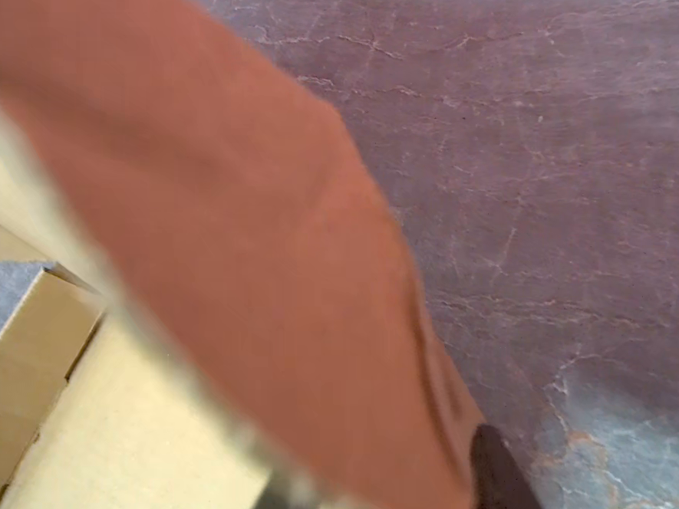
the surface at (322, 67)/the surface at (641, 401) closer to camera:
surface at (641, 401)
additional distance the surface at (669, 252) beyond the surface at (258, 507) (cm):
15.0
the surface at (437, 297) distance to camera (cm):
27.4
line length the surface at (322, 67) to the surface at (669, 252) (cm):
25.7
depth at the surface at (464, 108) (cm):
30.9
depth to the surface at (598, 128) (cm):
26.7
